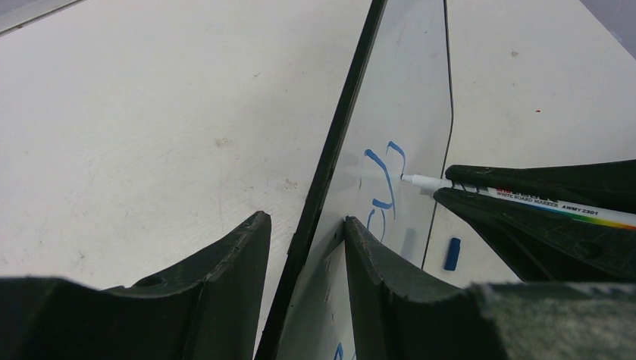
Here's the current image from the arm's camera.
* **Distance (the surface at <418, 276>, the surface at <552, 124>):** 525 mm
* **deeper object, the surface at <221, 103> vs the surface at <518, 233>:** the surface at <221, 103>
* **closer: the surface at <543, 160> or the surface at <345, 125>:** the surface at <345, 125>
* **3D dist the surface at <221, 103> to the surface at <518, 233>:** 356 mm
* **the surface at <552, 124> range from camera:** 481 mm
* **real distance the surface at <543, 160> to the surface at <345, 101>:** 448 mm
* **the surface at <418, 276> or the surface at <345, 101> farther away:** the surface at <345, 101>
